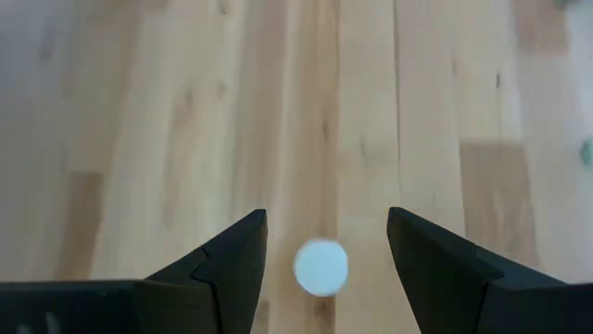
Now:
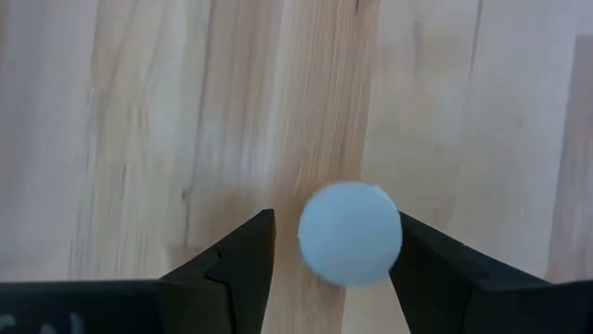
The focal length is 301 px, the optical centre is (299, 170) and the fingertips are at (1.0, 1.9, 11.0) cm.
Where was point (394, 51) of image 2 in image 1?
[349, 156]
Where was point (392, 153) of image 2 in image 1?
[355, 223]
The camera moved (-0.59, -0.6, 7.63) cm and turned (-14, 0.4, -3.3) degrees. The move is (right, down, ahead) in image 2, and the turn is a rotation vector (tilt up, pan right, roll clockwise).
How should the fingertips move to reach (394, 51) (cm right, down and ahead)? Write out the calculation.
Same point in image 1: (349, 156)
Lens distortion: small
Corrected for the turn = (349, 156) rotated by (14, -0.4, 3.3) degrees = (352, 83)
Shift in x = 352 − 394 = -42 px
Pixels from centre = 352 − 299 = 53 px
Depth = (focal length × move right − pixels from centre × move ahead) ÷ shift = (301 × (-0.59) − 53 × 7.63) ÷ (-42) = (-177.59 − 404.39) ÷ (-42) = -581.98 ÷ (-42) = 13.9 cm
Right of the camera = (x − centre x) × depth ÷ focal length = (394 − 299) × 13.9 ÷ 301 = 4.4 cm
Down from the camera = (y − centre y) × depth ÷ focal length = (51 − 170) × 13.9 ÷ 301 = -5.5 cm
From the fingertips = (right, down, depth) − fingertips = (4.4, -5.5, 13.9) − (1.0, 1.9, 11.0) = (3.4, -7.4, 2.9) cm
Between the fingers? no
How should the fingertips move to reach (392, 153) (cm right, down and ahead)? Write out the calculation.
Same point in image 1: (355, 223)
Lens distortion: small
Corrected for the turn = (355, 223) rotated by (14, -0.4, 3.3) degrees = (351, 152)
Shift in x = 351 − 392 = -41 px
Pixels from centre = 351 − 299 = 52 px
Depth = (focal length × move right − pixels from centre × move ahead) ÷ shift = (301 × (-0.59) − 52 × 7.63) ÷ (-41) = (-177.59 − 396.76) ÷ (-41) = -574.35 ÷ (-41) = 14.0 cm
Right of the camera = (x − centre x) × depth ÷ focal length = (392 − 299) × 14.0 ÷ 301 = 4.3 cm
Down from the camera = (y − centre y) × depth ÷ focal length = (153 − 170) × 14.0 ÷ 301 = -0.8 cm
From the fingertips = (right, down, depth) − fingertips = (4.3, -0.8, 14.0) − (1.0, 1.9, 11.0) = (3.3, -2.7, 3.0) cm
Between the fingers? no
